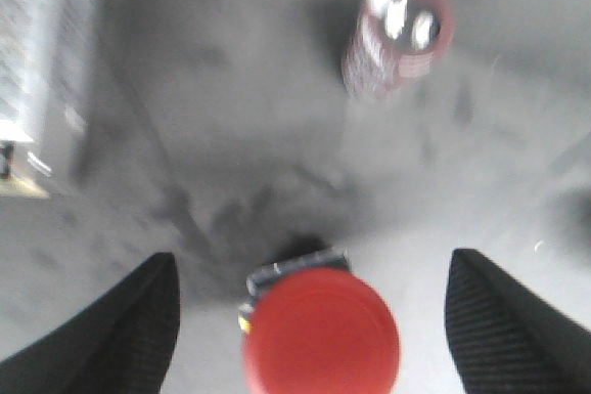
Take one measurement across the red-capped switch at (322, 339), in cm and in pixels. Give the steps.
Actual size ~ 4.0 cm
Edges: (242, 349), (397, 331)
Apparent size = sqrt((397 - 242)**2 + (349 - 331)**2) = 156 px
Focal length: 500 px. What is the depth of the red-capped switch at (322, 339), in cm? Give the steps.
Depth = focal length * actual size / apparent size = 500 * 4.0 / 156 = 12.8 cm
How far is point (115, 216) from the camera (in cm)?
20.4
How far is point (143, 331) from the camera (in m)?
0.096
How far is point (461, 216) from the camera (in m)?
0.214
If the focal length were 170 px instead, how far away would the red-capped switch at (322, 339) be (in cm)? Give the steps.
Depth = focal length * actual size / apparent size = 170 * 4.0 / 156 = 4.4 cm
